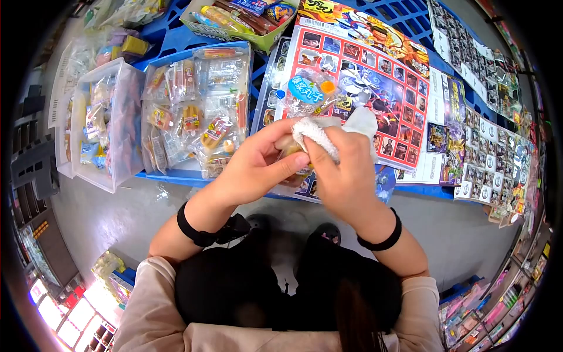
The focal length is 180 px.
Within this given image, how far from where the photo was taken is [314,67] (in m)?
0.277

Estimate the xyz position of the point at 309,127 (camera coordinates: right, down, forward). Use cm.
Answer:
(2.6, -5.3, 16.6)

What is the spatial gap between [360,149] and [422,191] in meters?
0.408

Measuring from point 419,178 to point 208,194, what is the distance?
1.631ft

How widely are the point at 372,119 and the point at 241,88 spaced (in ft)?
0.828

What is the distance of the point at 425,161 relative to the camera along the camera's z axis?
371mm

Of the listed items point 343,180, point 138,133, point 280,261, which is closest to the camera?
point 343,180

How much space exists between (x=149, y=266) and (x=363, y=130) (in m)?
0.428

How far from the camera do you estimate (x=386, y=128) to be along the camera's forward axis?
315 mm

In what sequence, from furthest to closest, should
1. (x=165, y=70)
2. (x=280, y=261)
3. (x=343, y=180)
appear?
(x=280, y=261) → (x=165, y=70) → (x=343, y=180)

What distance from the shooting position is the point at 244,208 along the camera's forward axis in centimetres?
55.5

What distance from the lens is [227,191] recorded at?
191 millimetres

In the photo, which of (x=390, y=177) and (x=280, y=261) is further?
(x=280, y=261)

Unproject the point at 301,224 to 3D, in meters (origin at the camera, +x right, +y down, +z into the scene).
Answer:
(0.063, 0.141, 0.587)

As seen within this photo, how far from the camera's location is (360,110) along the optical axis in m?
0.298

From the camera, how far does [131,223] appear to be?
2.007 ft

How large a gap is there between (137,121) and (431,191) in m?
0.822

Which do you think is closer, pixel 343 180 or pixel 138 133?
pixel 343 180

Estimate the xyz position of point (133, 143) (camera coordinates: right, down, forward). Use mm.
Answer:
(-366, -94, 323)

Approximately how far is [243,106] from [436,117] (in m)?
0.493

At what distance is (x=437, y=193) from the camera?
1.314ft

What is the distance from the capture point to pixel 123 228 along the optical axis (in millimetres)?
627
